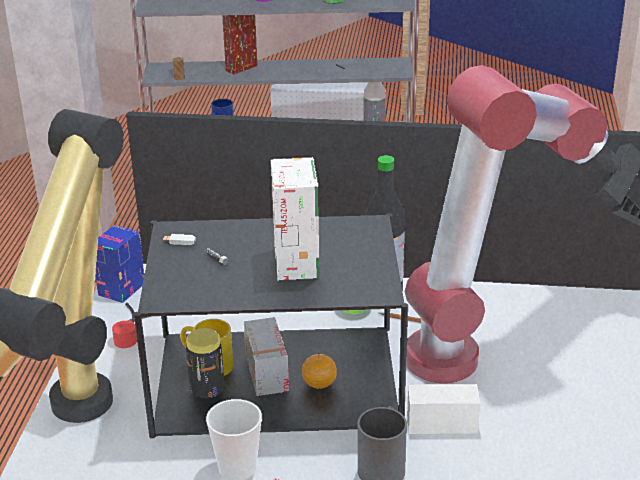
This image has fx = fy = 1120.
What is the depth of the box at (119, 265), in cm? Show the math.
Real size: about 14.8 cm
Edges: (119, 226), (119, 301)
Size in the image = 301 - 226 = 75 px
Depth = focal length * real size / size in the image = 1120 * 14.8 / 75 = 221.0 cm
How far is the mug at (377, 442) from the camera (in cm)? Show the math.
Real size: about 7.3 cm
Edges: (358, 442), (405, 443)
Size in the image = sqrt((405 - 358)^2 + (443 - 442)^2) = 47 px
Depth = focal length * real size / size in the image = 1120 * 7.3 / 47 = 174.0 cm
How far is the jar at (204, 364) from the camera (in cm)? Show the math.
Real size: about 12.3 cm
Edges: (202, 328), (207, 398)
Size in the image = sqrt((207 - 202)^2 + (398 - 328)^2) = 70 px
Depth = focal length * real size / size in the image = 1120 * 12.3 / 70 = 196.8 cm
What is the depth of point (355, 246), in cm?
189.9
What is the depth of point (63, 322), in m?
1.541
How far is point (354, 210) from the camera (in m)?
2.498
